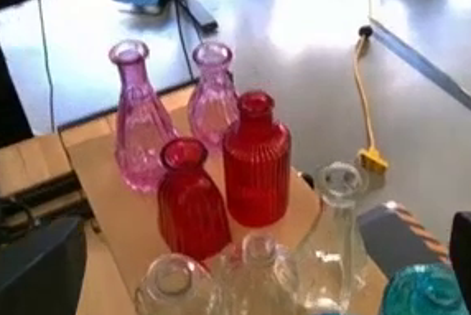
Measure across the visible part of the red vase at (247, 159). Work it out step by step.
Physical span: about 5.4 cm
Opposite edges: (224, 159), (289, 159)
Span in pixels = 289 - 224 = 65 px
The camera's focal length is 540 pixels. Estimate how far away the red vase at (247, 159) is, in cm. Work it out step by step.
Distance from the camera = focal length * physical span / span in pixels = 540 * 5.4 / 65 = 44.9 cm
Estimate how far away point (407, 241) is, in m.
1.576
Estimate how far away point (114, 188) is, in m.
0.535
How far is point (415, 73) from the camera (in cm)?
225.7
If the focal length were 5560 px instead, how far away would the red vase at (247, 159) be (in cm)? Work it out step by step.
Distance from the camera = focal length * physical span / span in pixels = 5560 * 5.4 / 65 = 461.9 cm
